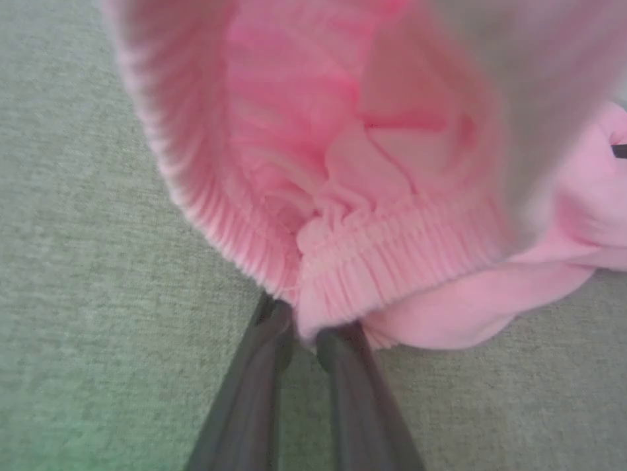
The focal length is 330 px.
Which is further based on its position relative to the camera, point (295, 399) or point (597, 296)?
point (597, 296)

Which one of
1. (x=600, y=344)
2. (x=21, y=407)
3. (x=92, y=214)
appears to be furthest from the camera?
(x=600, y=344)

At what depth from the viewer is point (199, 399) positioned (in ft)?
0.267

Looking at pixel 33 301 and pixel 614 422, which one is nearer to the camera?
pixel 33 301

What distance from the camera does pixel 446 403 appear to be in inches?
3.83

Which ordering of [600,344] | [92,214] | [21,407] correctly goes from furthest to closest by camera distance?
[600,344] > [92,214] > [21,407]

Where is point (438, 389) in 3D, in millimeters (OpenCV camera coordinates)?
(37, 46, 98)

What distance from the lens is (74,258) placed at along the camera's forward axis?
0.087 m

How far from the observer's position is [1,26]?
0.125 m

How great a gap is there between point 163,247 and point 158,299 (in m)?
0.015

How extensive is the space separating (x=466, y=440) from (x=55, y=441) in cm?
10.5

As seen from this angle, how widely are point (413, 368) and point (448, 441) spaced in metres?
0.022

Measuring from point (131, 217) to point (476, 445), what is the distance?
12.1 centimetres

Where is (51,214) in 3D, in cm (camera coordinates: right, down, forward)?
(-7.4, -0.6, 9.1)

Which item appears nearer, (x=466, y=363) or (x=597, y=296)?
(x=466, y=363)

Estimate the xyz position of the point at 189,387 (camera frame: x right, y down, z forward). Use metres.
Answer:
(-0.031, 0.038, 0.082)

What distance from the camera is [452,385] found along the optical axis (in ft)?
0.329

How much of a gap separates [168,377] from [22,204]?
64 millimetres

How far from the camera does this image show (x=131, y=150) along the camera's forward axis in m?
0.107

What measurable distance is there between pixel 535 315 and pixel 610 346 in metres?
0.036

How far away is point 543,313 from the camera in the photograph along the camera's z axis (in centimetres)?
12.1

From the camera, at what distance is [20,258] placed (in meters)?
0.084

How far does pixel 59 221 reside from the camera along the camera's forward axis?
9.1 cm
